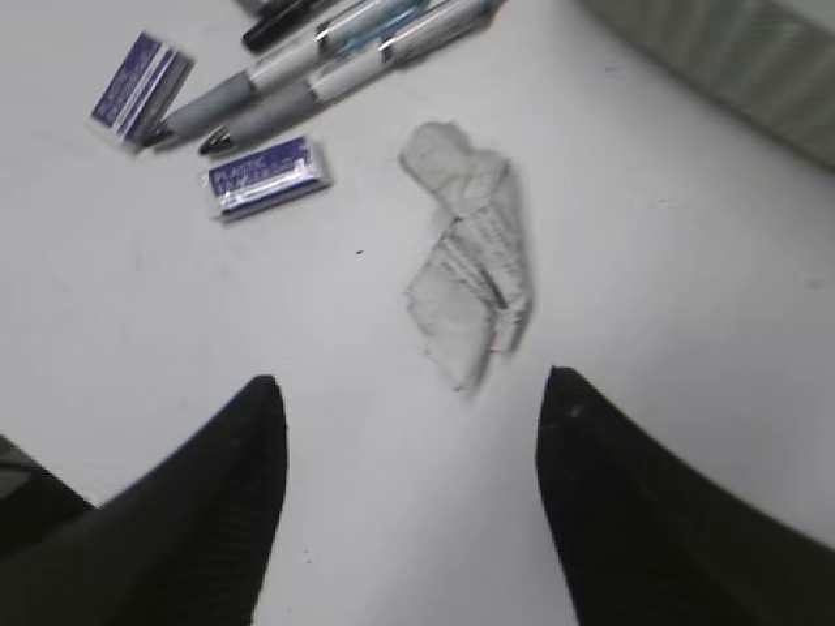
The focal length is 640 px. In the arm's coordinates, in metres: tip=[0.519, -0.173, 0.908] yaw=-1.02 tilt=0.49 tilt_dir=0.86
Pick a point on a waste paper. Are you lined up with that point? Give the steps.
Waste paper: at (470, 261)
Where the gripper would land: (459, 366)
Error right in the picture ≈ 0.004 m
Error up in the picture ≈ 0.040 m
Picture right, in the arm's axes = (cos(yaw), sin(yaw)) = (cos(-1.02), sin(-1.02)) = (0.523, -0.852)
Picture up, in the arm's axes = (-sin(yaw), cos(yaw)) = (0.852, 0.523)
Move = error right × picture right + error up × picture up = 0.004 × (0.523, -0.852) + 0.040 × (0.852, 0.523) = (0.036, 0.018) m
New position = tip + move = (0.519, -0.173) + (0.036, 0.018) = (0.555, -0.155) m
Length of the move = √(0.036² + 0.018²) = 0.040 m
Lined up (within 0.02 m)? 0.040 ≥ 0.02, so no
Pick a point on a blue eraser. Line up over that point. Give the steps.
Blue eraser: at (264, 176)
Where the gripper would land: (459, 366)
Error right in the picture ≈ -0.077 m
Error up in the picture ≈ 0.074 m
Picture right, in the arm's axes = (cos(yaw), sin(yaw)) = (cos(-1.02), sin(-1.02)) = (0.523, -0.852)
Picture up, in the arm's axes = (-sin(yaw), cos(yaw)) = (0.852, 0.523)
Move = error right × picture right + error up × picture up = -0.077 × (0.523, -0.852) + 0.074 × (0.852, 0.523) = (0.023, 0.104) m
New position = tip + move = (0.519, -0.173) + (0.023, 0.104) = (0.542, -0.069) m
Length of the move = √(0.023² + 0.104²) = 0.107 m
Lined up before moving (within 0.02 m)? 0.107 ≥ 0.02, so no
